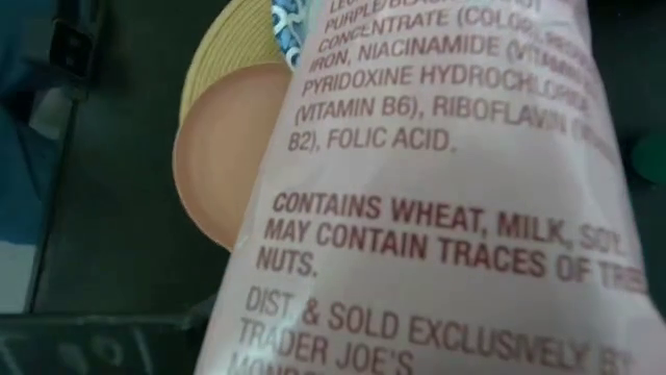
The camera sees the point at (249, 50) at a depth of 339 millimetres.
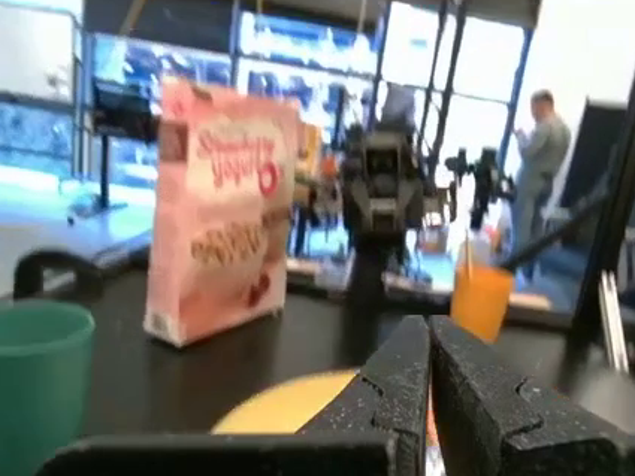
The camera sees the point at (528, 64) at a depth of 4115 millimetres.
